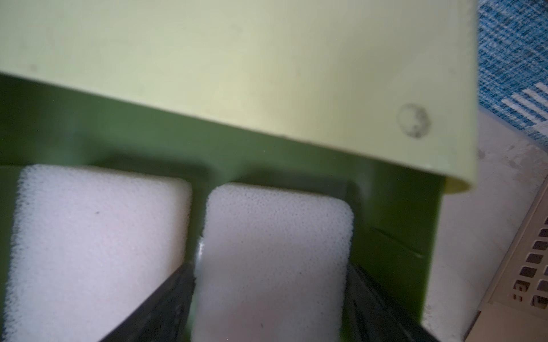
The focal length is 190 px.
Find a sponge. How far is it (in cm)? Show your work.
Pixel: (272, 236)
Edges: (197, 260), (345, 278)
Span in pixels = sqrt((345 - 197)**2 + (278 - 260)**2) = 149 px
Real span ~ 7.1 cm
Depth = focal length * real span / span in pixels = 190 * 7.1 / 149 = 9.1 cm
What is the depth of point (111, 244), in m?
0.094
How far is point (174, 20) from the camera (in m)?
0.058
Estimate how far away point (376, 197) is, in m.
0.103
